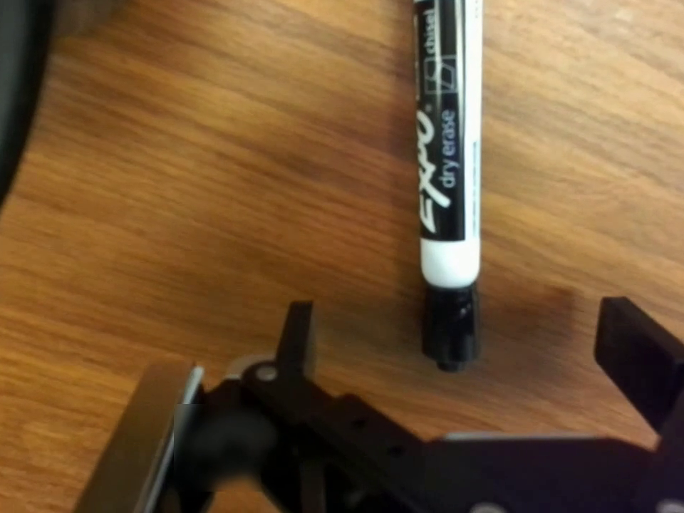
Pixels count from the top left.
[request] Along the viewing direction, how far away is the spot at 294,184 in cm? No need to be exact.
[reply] 18cm
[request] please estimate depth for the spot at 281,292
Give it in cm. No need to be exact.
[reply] 19cm
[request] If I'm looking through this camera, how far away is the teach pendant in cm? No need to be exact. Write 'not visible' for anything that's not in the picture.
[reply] not visible
